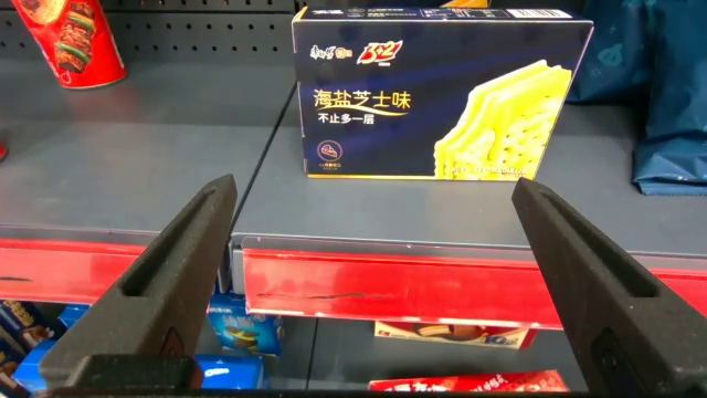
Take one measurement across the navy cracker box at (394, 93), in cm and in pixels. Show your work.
True size ≈ 16.3 cm
Edge pixels: (298, 93), (566, 93)
Apparent size = 566 - 298 = 268 px
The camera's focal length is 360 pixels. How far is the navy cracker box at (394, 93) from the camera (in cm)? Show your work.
Depth = focal length * true size / apparent size = 360 * 16.3 / 268 = 21.9 cm
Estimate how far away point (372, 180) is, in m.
0.263
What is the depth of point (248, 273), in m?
0.219
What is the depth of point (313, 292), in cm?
21.9
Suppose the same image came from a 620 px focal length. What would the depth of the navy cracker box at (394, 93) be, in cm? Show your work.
Depth = focal length * true size / apparent size = 620 * 16.3 / 268 = 37.7 cm
